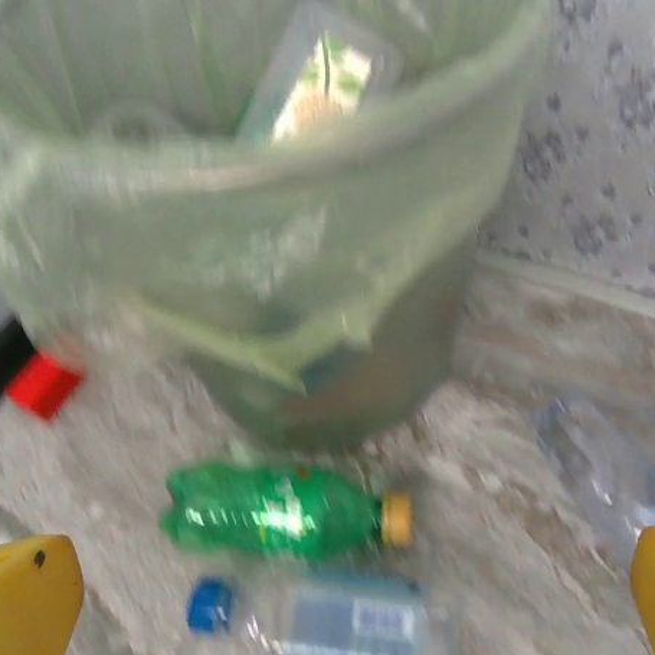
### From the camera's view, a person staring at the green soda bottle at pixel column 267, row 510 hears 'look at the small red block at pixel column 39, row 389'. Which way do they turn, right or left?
Left

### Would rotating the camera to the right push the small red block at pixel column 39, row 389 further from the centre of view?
Yes

